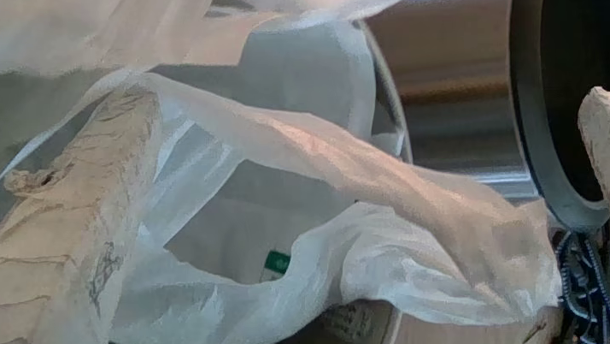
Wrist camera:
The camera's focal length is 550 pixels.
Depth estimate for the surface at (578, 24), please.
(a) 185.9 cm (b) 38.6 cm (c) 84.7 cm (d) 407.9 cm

b

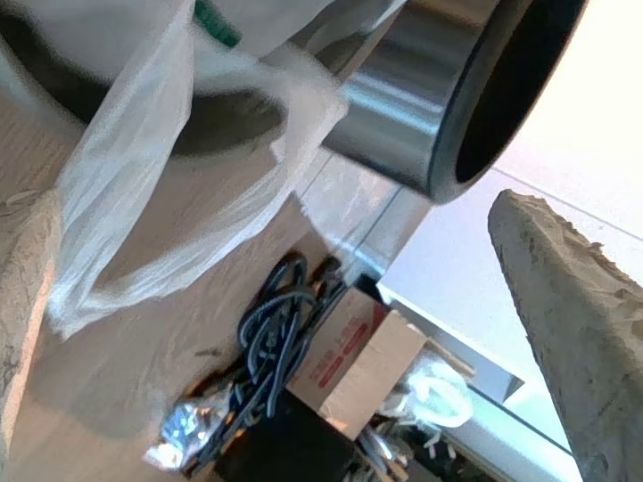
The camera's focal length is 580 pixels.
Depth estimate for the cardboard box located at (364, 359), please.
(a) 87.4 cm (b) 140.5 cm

b

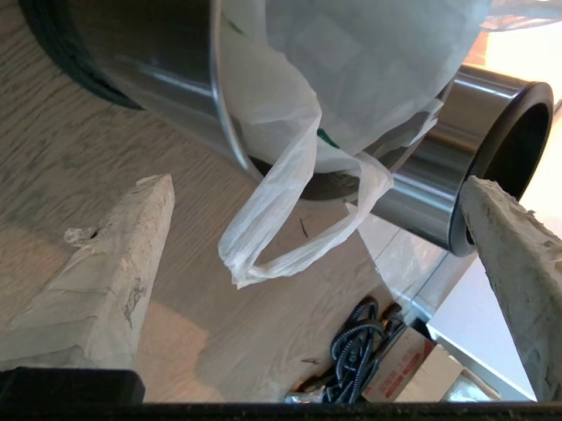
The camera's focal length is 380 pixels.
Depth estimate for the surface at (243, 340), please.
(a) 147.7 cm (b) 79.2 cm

b

